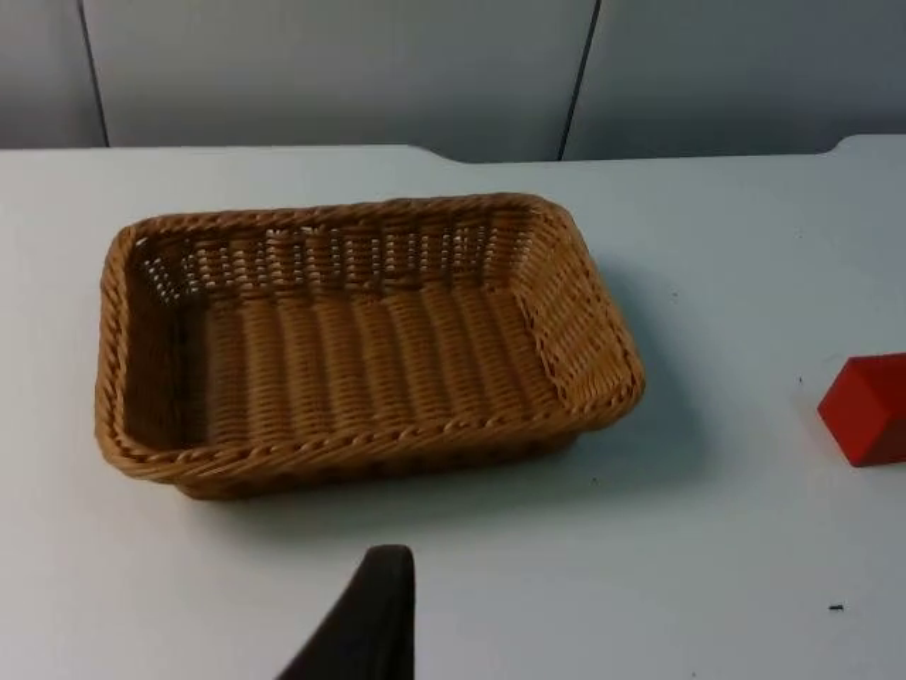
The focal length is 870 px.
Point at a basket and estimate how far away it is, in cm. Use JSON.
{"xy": [361, 361], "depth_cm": 56.0}
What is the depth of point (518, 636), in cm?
45.4
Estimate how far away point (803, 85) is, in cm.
81.4
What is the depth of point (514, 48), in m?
0.733
